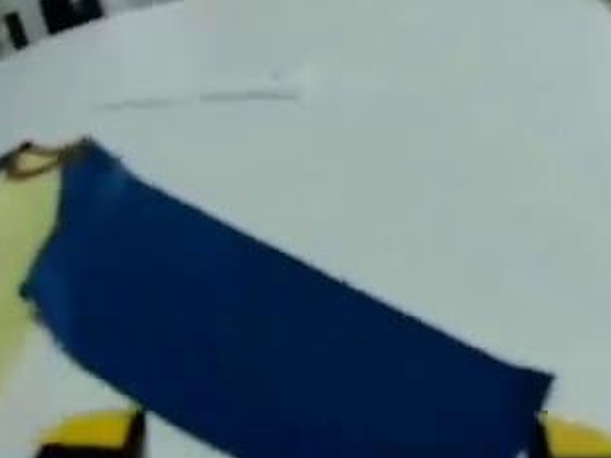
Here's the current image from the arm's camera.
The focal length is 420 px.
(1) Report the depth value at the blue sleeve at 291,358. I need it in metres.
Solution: 0.193 m
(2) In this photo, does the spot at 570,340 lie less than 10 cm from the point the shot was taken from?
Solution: No
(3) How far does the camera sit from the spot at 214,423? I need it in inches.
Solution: 6.8 in
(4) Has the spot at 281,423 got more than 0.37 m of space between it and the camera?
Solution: No
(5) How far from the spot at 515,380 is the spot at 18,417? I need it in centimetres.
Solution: 26.9 cm
